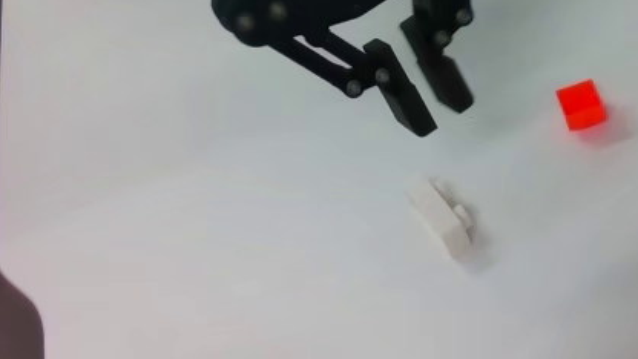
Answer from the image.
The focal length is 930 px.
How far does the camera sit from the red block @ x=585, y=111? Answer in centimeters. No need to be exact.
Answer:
37 cm
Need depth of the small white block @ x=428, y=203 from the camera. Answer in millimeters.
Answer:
374 mm
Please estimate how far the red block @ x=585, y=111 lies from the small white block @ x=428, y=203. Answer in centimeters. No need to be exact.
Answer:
7 cm
